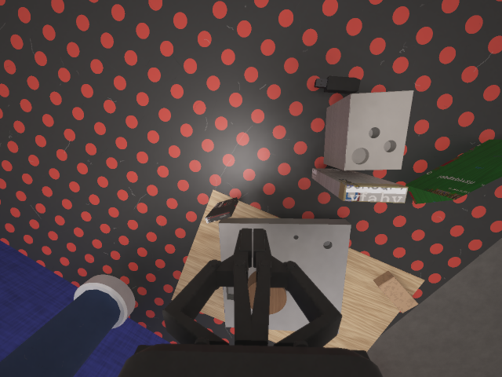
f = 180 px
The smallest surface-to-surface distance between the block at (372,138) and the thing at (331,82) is 0.014 meters.
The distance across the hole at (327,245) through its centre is 0.011 meters.
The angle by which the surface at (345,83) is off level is 0 degrees.
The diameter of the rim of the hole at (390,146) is 0.010 meters.
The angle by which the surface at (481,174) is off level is 90 degrees.
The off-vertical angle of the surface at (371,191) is 89 degrees.
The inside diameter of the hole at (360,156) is 0.015 meters.
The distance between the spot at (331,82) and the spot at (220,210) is 0.187 meters.
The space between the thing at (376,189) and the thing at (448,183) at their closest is 0.071 meters.
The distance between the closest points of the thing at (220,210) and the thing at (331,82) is 0.161 meters.
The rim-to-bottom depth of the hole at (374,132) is 0.011 meters.
